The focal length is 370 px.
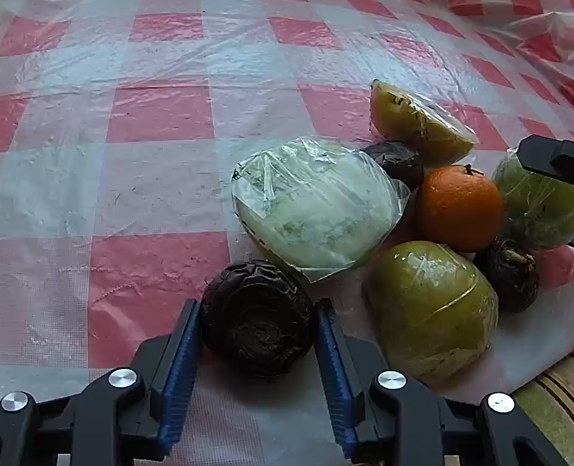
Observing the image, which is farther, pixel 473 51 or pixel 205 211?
pixel 473 51

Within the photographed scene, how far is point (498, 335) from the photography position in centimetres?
15.2

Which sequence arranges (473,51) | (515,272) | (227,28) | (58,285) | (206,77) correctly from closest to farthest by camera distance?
1. (58,285)
2. (515,272)
3. (206,77)
4. (227,28)
5. (473,51)

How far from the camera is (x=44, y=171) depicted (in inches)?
5.84

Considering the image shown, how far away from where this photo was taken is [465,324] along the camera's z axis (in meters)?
0.123

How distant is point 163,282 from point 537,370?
183mm

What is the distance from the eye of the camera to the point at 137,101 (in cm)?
18.8

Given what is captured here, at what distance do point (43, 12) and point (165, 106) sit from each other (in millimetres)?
193

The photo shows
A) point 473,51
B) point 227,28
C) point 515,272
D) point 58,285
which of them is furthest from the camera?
point 473,51

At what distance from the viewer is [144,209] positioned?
0.492ft

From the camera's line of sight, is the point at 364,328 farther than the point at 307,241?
Yes

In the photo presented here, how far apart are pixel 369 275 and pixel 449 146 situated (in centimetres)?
7.8

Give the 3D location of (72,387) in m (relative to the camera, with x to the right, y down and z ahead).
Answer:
(-0.073, 0.054, 0.103)

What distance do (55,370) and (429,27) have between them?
485mm

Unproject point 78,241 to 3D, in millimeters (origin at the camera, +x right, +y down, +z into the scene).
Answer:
(-85, 4, 134)

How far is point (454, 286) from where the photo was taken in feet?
0.420

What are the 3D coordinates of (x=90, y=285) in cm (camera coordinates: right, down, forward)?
(-7.5, 2.1, 12.5)

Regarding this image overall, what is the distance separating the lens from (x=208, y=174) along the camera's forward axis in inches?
6.64

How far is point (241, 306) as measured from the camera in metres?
0.109

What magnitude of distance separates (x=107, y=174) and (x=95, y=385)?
0.116 meters

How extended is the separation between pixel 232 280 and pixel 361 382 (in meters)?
0.050

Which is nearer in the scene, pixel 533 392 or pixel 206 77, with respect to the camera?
pixel 533 392

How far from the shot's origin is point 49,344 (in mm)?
109
